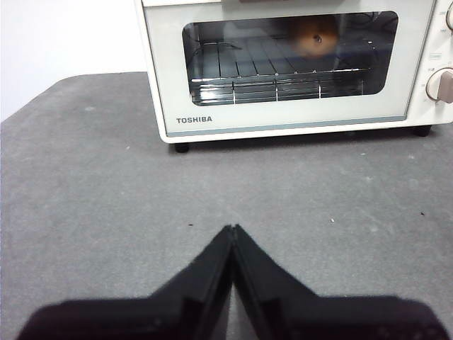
**The oven near (283, 120) left of the gripper? (Y/N)**
N.

